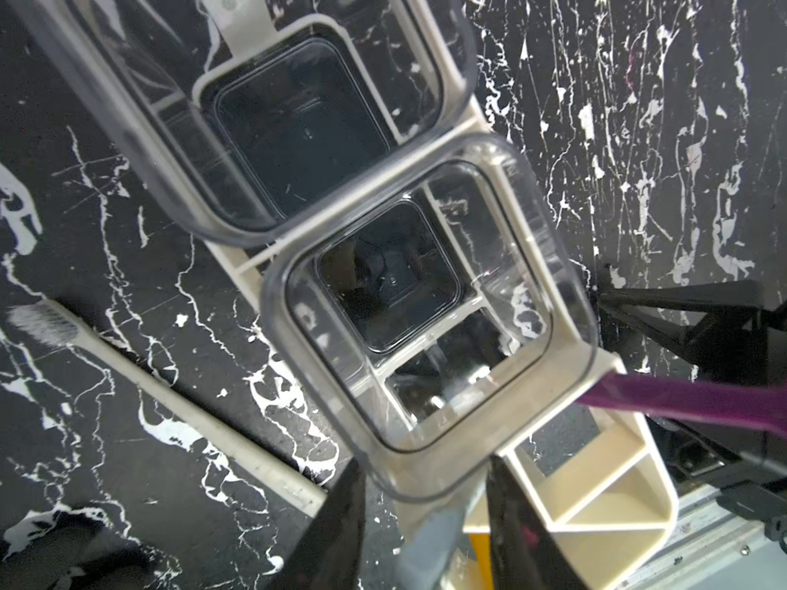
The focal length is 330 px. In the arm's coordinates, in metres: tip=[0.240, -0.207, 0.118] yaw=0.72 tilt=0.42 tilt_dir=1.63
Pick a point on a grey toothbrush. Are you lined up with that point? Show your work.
Grey toothbrush: at (45, 318)
Going straight down, the gripper lands at: (382, 357)
Gap right in the image ≈ -0.147 m
Gap up in the image ≈ 0.031 m
Image right, in the arm's axes = (cos(yaw), sin(yaw)) = (cos(0.72), sin(0.72)) = (0.752, 0.659)
Image up, in the arm's axes = (-sin(yaw), cos(yaw)) = (-0.659, 0.752)
Move = gap right * image right + gap up * image up = -0.147 * (0.752, 0.659) + 0.031 * (-0.659, 0.752) = (-0.131, -0.074) m
New position = tip + move = (0.240, -0.207) + (-0.131, -0.074) = (0.109, -0.281) m
Distance to move = sqrt((-0.131)^2 + (-0.074)^2) = 0.150 m
Lined up (within 0.02 m)? 0.150 >= 0.02, so no
